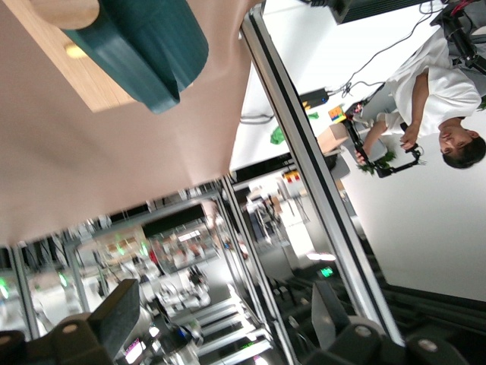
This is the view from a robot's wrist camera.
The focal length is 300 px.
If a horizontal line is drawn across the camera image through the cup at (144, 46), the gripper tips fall below it.
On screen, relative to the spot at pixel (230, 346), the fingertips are higher.
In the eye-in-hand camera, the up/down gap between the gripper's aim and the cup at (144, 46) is 0.15 m up.
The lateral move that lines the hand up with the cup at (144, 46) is 0.05 m to the left.
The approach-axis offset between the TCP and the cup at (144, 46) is 0.03 m.
